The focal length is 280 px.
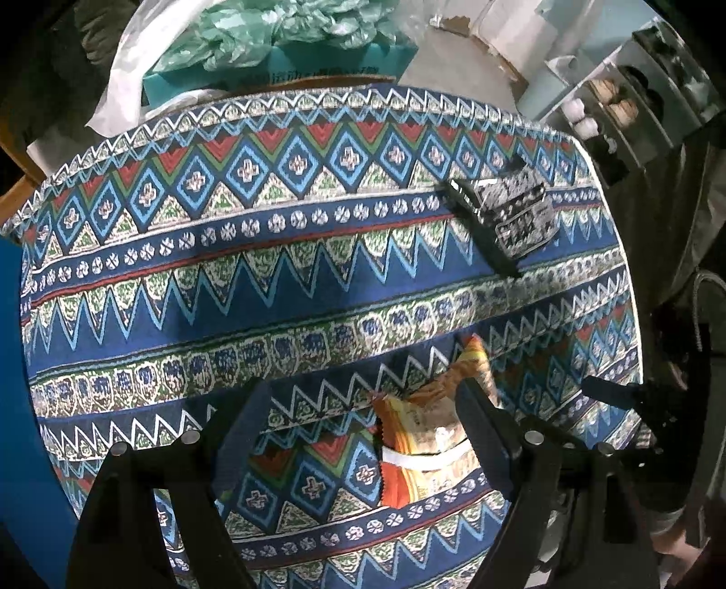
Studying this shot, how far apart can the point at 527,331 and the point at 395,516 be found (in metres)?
0.172

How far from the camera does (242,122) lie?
14.9 cm

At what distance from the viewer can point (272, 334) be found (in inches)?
6.10

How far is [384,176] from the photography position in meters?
0.185

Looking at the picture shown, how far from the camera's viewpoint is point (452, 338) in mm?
183

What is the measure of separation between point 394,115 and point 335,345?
0.178 meters

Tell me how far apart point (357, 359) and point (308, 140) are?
5.94 inches

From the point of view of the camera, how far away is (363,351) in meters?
0.166

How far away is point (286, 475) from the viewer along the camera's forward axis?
5.51 inches

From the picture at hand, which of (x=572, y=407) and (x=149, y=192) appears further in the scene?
(x=572, y=407)

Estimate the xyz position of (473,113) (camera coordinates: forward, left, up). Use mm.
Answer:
(199, -104, 180)

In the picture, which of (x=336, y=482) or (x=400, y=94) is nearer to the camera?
(x=336, y=482)

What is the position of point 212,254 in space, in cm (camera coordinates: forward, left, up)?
(15.0, 9.0, 3.1)

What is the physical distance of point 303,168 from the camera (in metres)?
0.168

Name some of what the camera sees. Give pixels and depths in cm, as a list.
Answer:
- patterned desk (282, 281): 16.1 cm
- black snack packet (513, 217): 18.0 cm
- orange snack packet (426, 435): 13.4 cm
- patterned blue tablecloth (254, 253): 15.8 cm

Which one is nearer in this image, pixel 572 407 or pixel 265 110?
pixel 265 110

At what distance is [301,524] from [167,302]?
16.0cm

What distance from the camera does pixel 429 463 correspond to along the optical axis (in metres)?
0.134
